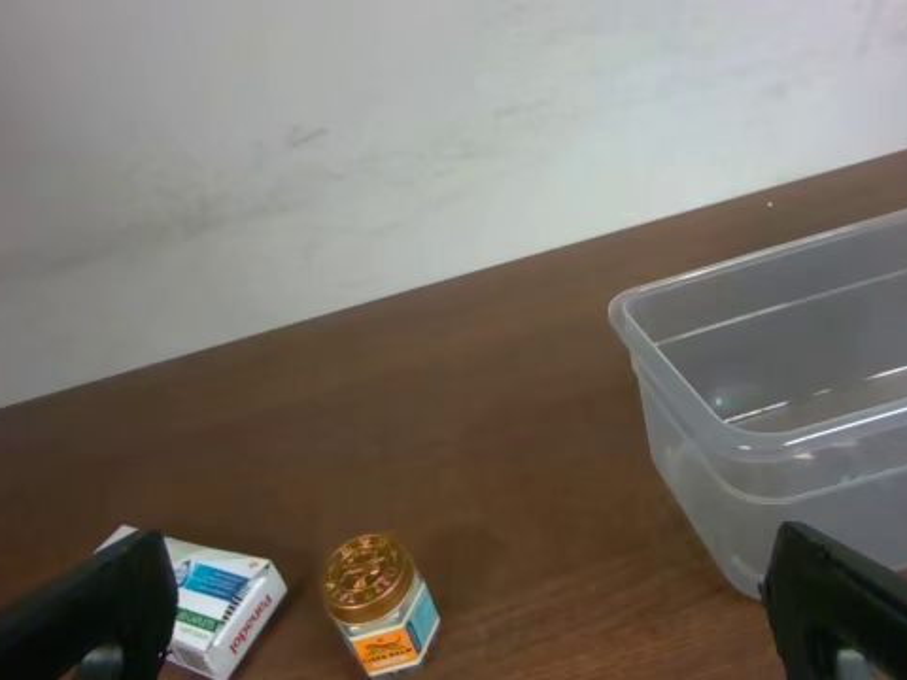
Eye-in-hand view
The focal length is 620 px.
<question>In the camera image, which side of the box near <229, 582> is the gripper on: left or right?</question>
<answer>Right</answer>
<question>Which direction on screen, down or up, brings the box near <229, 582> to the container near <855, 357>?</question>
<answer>Up</answer>
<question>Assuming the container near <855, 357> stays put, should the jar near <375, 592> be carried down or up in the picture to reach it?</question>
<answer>Up</answer>
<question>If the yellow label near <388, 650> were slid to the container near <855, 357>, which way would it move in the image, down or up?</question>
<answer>Up</answer>
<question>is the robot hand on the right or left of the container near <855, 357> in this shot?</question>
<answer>Left</answer>
